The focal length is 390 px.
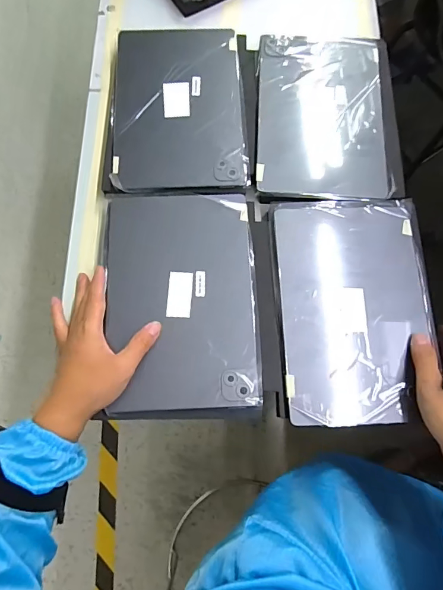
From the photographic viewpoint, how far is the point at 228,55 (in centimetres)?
53.8

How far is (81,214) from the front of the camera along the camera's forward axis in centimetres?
50.3

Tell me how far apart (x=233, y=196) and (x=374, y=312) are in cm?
22.5

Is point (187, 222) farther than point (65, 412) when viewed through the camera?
Yes

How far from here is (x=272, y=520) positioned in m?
0.468

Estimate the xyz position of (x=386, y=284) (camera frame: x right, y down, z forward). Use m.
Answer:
(0.202, -0.013, 0.479)

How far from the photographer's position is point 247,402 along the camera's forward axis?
41.7 centimetres

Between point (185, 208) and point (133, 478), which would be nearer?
point (185, 208)

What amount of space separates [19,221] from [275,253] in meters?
0.914

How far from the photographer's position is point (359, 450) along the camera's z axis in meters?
0.987

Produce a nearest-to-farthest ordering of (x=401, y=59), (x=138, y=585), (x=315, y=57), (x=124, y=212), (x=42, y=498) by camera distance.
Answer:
1. (x=42, y=498)
2. (x=124, y=212)
3. (x=315, y=57)
4. (x=138, y=585)
5. (x=401, y=59)

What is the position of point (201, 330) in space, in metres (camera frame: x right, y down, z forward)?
(-0.022, 0.041, 0.440)

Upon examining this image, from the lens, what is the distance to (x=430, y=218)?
1059 millimetres

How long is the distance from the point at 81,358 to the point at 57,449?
0.085 m

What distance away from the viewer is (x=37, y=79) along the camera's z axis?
120.6 cm

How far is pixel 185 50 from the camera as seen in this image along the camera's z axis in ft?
1.767

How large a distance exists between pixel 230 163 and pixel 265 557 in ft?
1.517

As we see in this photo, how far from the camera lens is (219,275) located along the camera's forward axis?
1.494 ft

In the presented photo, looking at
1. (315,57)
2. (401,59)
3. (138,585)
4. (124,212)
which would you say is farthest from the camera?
(401,59)

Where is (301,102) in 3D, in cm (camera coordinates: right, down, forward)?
(10.8, -26.0, 52.6)

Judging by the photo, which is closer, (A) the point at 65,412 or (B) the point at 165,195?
(A) the point at 65,412

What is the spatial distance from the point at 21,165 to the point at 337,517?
3.864ft

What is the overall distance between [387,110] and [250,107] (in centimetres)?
18.6
